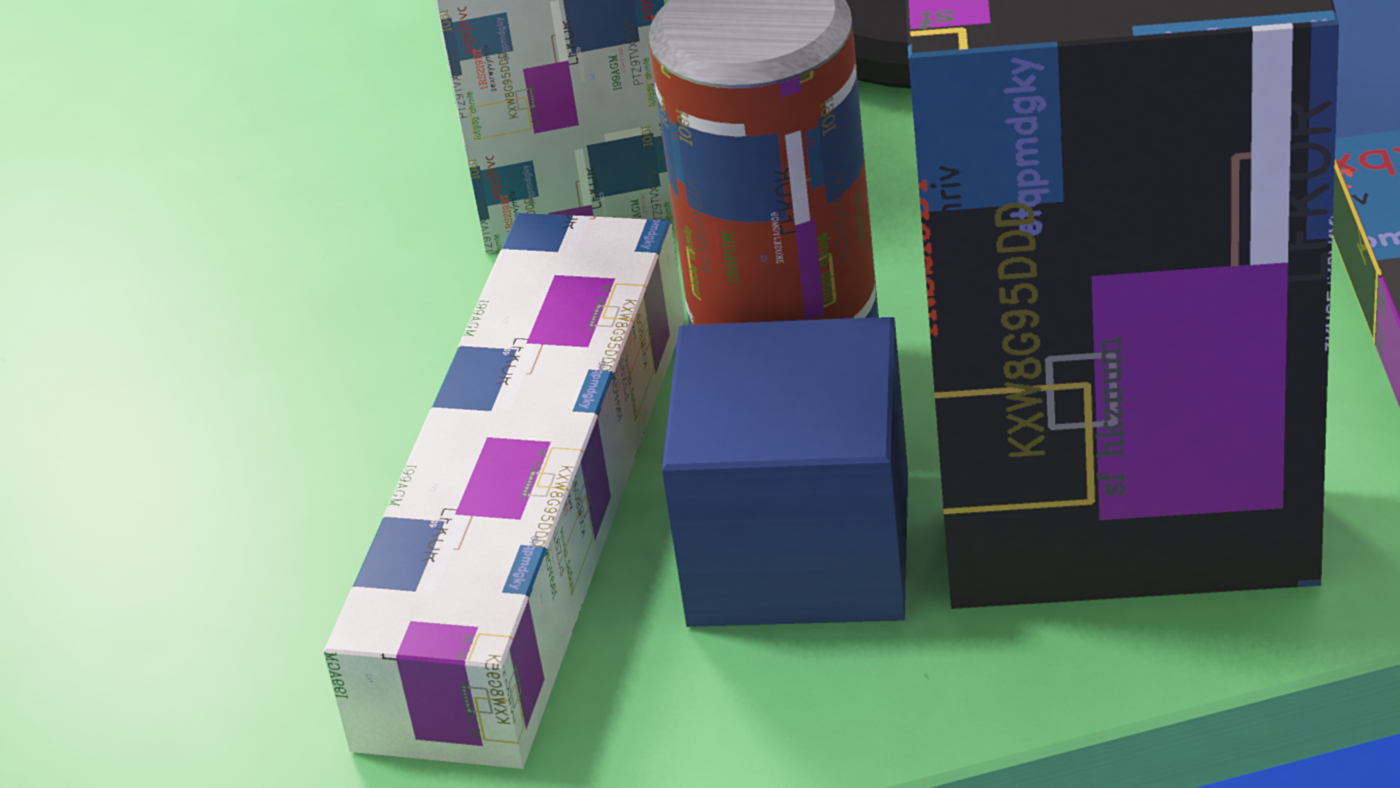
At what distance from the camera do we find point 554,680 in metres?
0.801

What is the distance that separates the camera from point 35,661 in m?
0.829

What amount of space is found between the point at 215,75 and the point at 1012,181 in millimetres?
409

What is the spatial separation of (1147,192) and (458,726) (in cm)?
21.9

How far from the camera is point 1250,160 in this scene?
710 millimetres

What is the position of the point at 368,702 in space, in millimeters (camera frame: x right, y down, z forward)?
(-84, 78, 775)

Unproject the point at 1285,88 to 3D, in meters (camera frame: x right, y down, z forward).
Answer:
(0.134, -0.070, 0.697)

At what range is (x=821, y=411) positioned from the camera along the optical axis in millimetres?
784

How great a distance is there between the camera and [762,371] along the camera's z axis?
2.621 ft

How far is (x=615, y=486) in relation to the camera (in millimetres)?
847

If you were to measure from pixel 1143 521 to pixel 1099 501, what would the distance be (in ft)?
0.045

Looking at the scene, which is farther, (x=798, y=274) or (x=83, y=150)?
(x=83, y=150)

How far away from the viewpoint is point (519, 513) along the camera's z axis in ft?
2.614

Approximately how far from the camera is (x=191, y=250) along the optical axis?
96.6 cm

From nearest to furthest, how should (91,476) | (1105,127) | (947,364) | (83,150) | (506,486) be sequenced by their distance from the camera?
(1105,127)
(947,364)
(506,486)
(91,476)
(83,150)

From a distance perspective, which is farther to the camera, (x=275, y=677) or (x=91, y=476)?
(x=91, y=476)

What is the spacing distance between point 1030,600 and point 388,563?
168 millimetres
